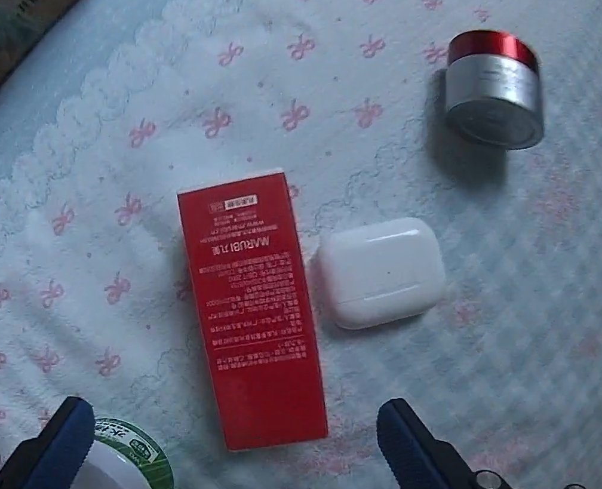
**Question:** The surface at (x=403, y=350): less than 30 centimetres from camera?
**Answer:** yep

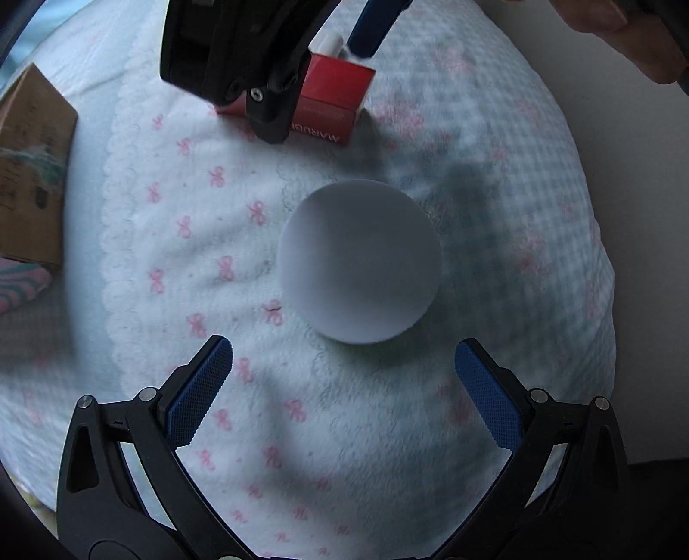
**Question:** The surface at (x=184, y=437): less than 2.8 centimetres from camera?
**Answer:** nope

